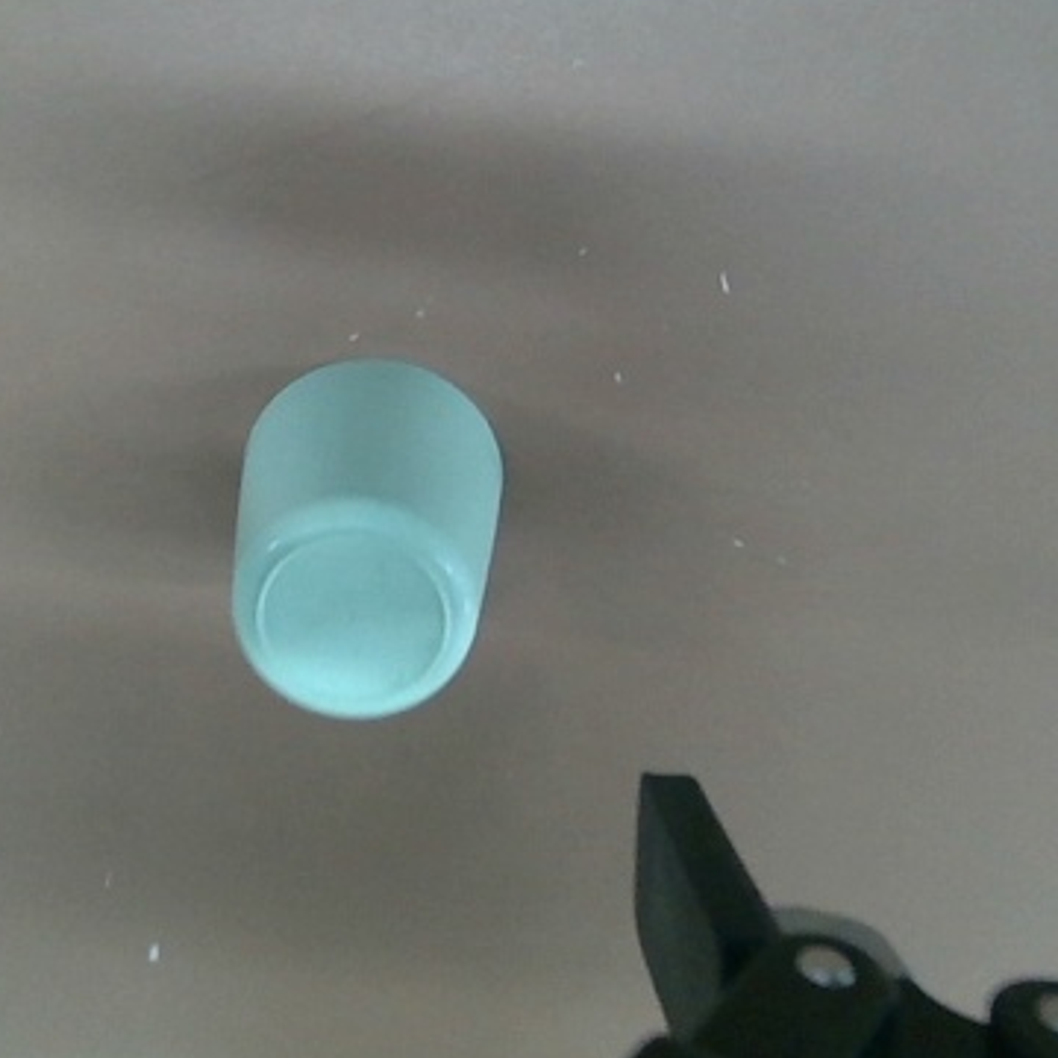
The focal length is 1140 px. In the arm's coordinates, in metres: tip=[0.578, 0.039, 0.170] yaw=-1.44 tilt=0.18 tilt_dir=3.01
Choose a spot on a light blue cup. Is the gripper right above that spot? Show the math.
Light blue cup: pixel (371, 456)
Going straight down, the gripper lands at: (355, 537)
Gap right in the picture: about 0.002 m
Gap up in the picture: about 0.008 m
Picture right, in the arm's axes = (cos(yaw), sin(yaw)) = (cos(-1.44), sin(-1.44)) = (0.130, -0.991)
Picture up, in the arm's axes = (-sin(yaw), cos(yaw)) = (0.991, 0.130)
Move = gap right * picture right + gap up * picture up = 0.002 * (0.130, -0.991) + 0.008 * (0.991, 0.130) = (0.008, -0.001) m
Goal = tip + move = (0.578, 0.039) + (0.008, -0.001) = (0.586, 0.038) m
Length of the move = sqrt(0.008^2 + (-0.001)^2) = 0.008 m
Lined up (within 0.02 m)? 0.008 < 0.02, so yes
